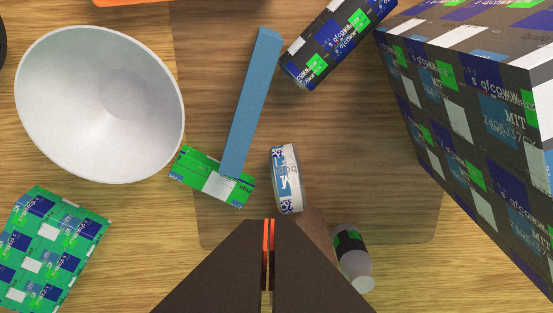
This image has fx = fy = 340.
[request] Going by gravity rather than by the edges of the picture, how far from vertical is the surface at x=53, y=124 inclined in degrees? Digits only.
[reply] 32
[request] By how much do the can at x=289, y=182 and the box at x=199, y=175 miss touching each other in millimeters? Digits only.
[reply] 28
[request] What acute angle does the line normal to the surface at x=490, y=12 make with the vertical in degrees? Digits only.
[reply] 90
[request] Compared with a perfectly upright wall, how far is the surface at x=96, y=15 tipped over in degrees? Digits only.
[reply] 90
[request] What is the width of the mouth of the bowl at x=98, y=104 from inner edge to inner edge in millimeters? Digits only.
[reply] 165
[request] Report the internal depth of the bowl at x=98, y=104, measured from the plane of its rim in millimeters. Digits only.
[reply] 68
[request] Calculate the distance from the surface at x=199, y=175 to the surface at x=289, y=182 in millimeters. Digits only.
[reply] 124
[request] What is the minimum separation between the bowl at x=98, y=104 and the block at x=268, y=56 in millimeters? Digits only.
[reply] 47
